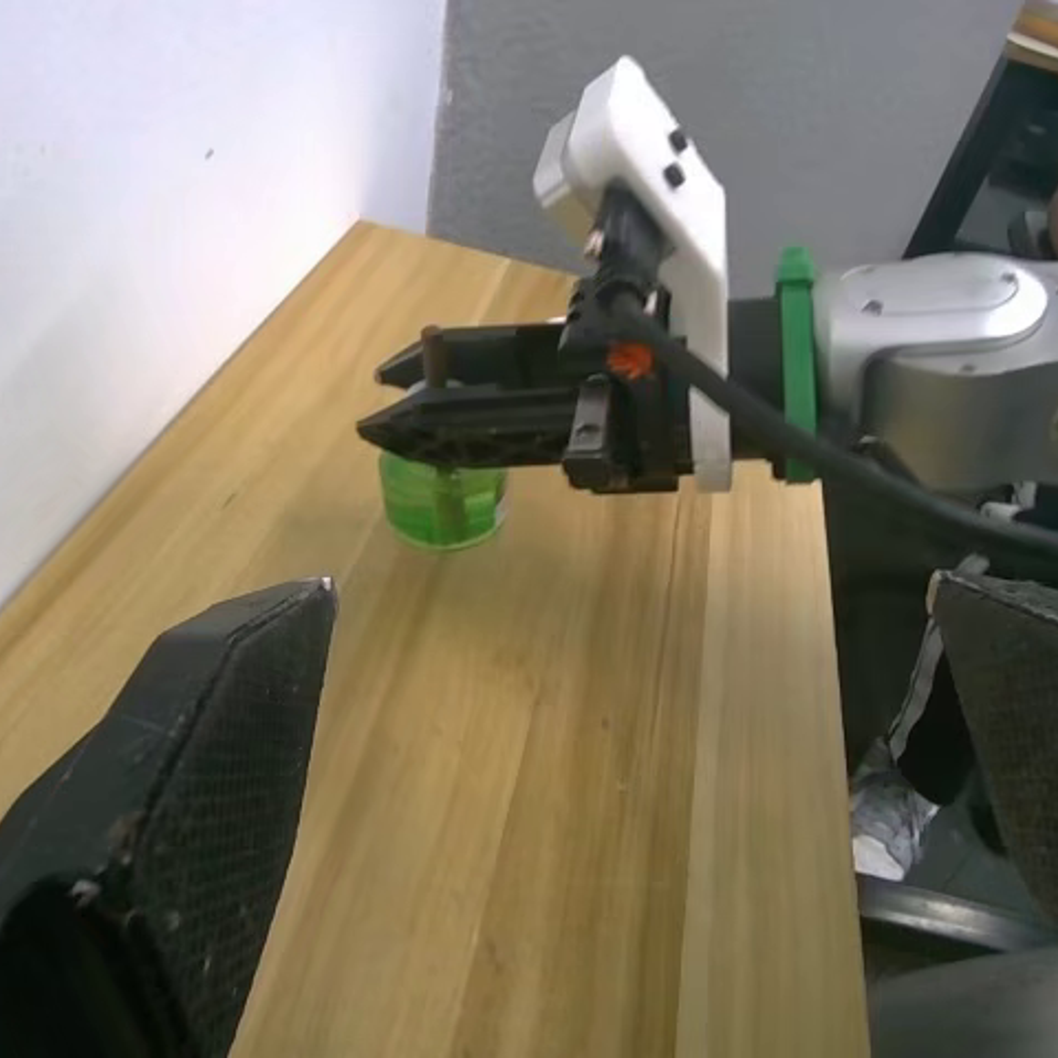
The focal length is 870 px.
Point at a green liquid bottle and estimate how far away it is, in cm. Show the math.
Location: (437, 508)
Edges: (383, 497), (503, 513)
Size in the image = sqrt((503 - 383)^2 + (513 - 497)^2) = 121 px
Actual size ≈ 4.4 cm
Depth = focal length * actual size / size in the image = 870 * 4.4 / 121 = 31.6 cm
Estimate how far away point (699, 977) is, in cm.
23.8
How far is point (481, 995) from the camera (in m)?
0.23
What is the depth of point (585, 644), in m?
0.31
